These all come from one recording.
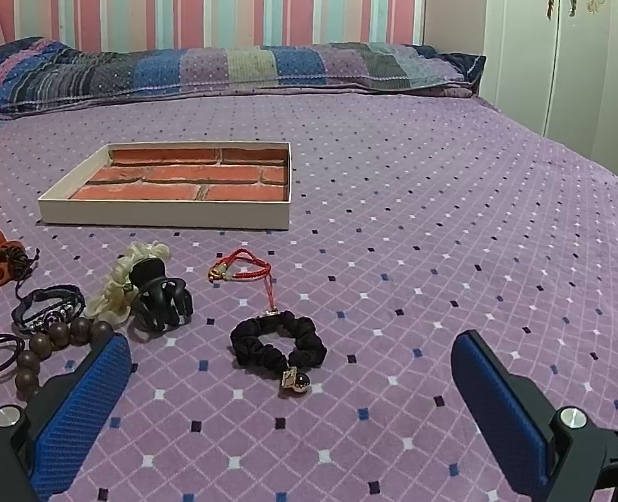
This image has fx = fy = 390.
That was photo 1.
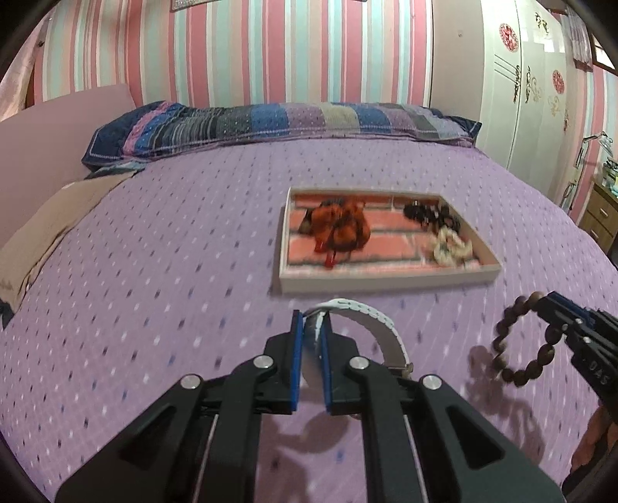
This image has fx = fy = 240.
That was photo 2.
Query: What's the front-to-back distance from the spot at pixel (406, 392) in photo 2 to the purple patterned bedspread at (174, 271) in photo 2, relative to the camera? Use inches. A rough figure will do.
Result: 10 in
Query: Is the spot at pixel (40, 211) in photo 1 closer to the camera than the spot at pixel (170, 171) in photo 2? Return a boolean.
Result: true
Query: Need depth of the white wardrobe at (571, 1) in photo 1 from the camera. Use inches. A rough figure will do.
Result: 46 in
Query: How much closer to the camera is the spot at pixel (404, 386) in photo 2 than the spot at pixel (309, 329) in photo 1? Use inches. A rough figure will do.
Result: 9 in
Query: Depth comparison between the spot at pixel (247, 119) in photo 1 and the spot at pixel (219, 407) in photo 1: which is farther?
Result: the spot at pixel (247, 119) in photo 1
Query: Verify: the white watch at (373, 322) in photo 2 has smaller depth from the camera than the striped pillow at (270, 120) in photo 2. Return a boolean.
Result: true
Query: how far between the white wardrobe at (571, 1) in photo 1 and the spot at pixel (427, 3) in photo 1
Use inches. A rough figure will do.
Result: 30 in
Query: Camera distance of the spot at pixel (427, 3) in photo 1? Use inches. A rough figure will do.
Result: 65 in
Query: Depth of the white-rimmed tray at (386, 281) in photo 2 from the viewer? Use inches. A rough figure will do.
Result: 11 in
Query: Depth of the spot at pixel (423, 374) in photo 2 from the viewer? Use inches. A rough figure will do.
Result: 8 in
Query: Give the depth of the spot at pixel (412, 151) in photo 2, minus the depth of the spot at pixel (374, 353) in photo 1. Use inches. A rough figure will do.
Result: 23 in
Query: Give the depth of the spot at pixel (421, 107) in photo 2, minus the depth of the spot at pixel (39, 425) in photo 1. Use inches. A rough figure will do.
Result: 53 in
